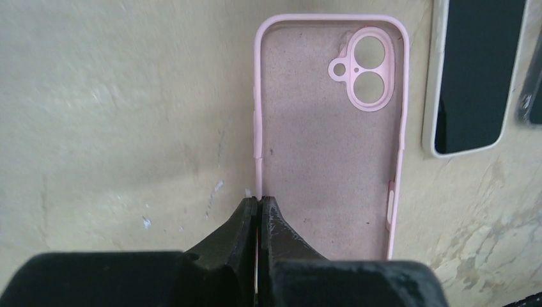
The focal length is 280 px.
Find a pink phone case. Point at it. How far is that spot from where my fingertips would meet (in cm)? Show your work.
Where the fingertips would meet: pixel (260, 202), depth ≈ 14.8 cm
Pink phone case: pixel (330, 137), depth ≈ 14.7 cm
Ahead = object depth − fingertip depth = 14.7 − 14.8 = -0.1 cm
Right of the fingertips ≈ 3.7 cm
Down from the fingertips ≈ -3.5 cm
Straight-line distance = √(ahead² + right² + down²) = √((-0.1)² + 3.7² + (-3.5)²) = 5.1 cm
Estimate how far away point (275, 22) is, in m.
0.127
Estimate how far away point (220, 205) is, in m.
0.195
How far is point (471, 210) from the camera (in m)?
0.269
